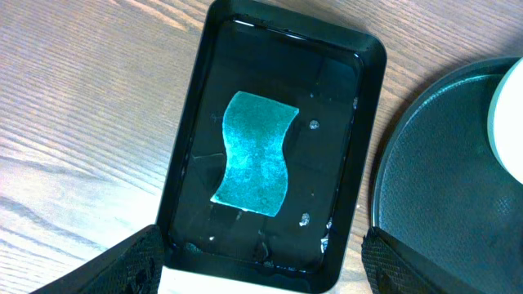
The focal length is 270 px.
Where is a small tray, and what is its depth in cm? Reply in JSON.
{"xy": [279, 55], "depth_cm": 29.6}
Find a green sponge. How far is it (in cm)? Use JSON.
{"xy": [258, 118], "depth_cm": 29.2}
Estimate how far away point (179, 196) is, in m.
0.28
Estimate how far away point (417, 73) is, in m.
0.32
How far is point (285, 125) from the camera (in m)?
0.29
